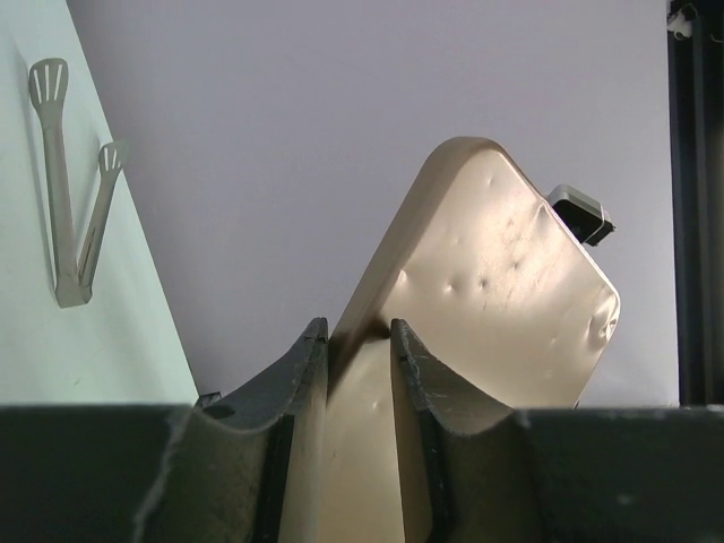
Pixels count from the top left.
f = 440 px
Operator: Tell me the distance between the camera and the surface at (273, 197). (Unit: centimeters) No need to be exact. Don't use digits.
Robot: seventy-six centimetres
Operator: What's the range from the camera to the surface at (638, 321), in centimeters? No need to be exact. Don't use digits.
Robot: eighty-seven centimetres
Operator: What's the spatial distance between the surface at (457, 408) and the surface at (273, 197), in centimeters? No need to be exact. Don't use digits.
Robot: seventy-two centimetres
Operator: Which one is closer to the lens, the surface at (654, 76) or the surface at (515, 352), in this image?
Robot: the surface at (515, 352)
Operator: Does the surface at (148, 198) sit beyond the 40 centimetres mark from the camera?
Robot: yes
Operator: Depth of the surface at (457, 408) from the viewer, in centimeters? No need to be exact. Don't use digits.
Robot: eight centimetres
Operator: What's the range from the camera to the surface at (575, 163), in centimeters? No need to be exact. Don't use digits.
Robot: seventy-nine centimetres
